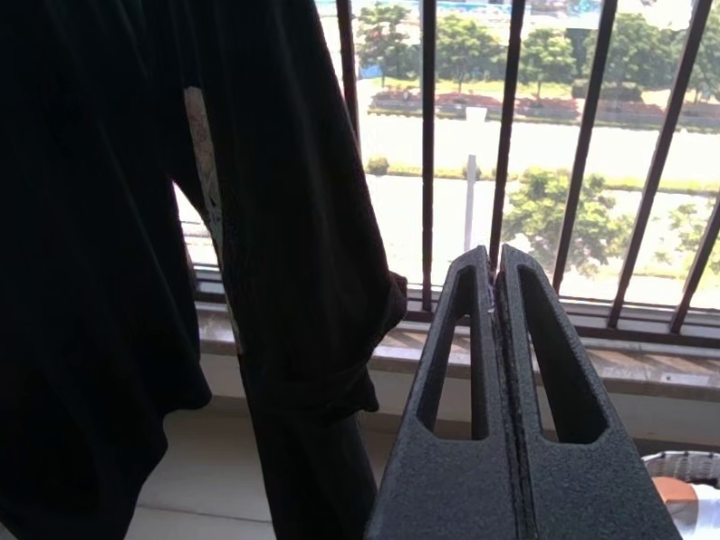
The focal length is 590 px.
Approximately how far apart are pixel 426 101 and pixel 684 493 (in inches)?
29.56

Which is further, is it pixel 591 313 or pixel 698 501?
pixel 591 313

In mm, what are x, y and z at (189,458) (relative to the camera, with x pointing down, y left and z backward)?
(422, 377, -1373)

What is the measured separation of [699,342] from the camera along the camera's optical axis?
109.7 cm

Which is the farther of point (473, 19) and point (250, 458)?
point (250, 458)

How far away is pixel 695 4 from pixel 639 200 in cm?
32.9

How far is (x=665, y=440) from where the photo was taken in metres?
1.218

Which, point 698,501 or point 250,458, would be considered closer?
point 698,501

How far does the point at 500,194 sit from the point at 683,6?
0.410m

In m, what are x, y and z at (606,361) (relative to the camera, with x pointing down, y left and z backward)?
(0.182, -0.488, -1.121)

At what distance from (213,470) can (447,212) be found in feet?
2.514

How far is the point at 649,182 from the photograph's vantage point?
0.973 m

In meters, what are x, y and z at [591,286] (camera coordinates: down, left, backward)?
(0.033, -0.470, -1.157)

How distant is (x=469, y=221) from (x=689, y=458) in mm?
568

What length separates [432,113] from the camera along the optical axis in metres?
1.002

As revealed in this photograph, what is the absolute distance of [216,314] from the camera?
4.328 feet

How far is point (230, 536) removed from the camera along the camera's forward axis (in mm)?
1210

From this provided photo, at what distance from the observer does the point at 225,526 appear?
1.229 m

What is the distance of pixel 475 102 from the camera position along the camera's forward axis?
3.228 feet

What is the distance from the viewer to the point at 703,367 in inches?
42.94

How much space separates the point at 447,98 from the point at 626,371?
0.618 metres
